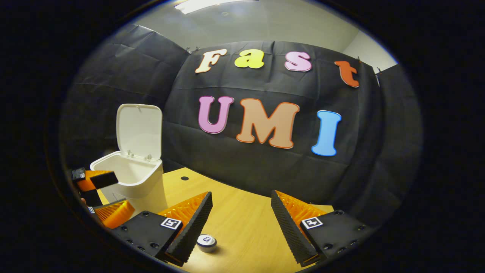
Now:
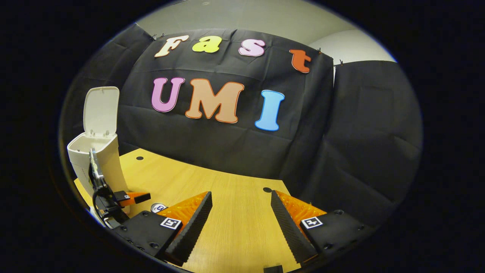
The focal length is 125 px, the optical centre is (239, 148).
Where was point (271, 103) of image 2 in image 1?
[328, 125]
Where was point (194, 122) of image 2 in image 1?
[245, 146]
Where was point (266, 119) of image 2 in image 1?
[323, 143]
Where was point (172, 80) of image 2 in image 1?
[220, 99]
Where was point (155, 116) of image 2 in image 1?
[203, 137]
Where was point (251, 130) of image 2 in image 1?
[307, 156]
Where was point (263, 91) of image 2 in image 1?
[319, 112]
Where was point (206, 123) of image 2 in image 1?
[259, 148]
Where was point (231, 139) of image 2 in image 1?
[286, 165]
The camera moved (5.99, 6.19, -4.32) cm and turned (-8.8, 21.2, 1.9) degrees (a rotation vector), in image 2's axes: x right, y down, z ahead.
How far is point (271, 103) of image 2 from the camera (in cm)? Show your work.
Same point in image 1: (328, 125)
Lens distortion: too large to triangulate
Depth by eye ≈ 71.4 cm
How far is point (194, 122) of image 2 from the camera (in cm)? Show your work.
Same point in image 1: (245, 146)
Lens distortion: too large to triangulate
Depth by eye ≈ 73.2 cm
